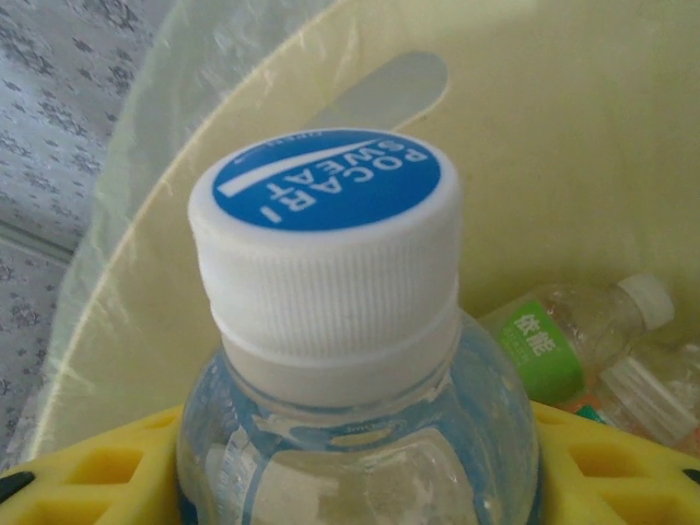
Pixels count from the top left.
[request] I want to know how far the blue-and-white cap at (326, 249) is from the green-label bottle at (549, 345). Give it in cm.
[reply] About 22.1 cm.
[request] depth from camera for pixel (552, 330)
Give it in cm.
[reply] About 23.9 cm.
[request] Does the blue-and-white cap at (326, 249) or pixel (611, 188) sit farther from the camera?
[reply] Pixel (611, 188).
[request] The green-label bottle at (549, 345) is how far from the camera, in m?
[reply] About 0.234 m.
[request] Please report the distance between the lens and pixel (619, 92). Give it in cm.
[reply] About 14.9 cm.
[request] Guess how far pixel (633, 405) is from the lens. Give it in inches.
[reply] About 8.1 in.
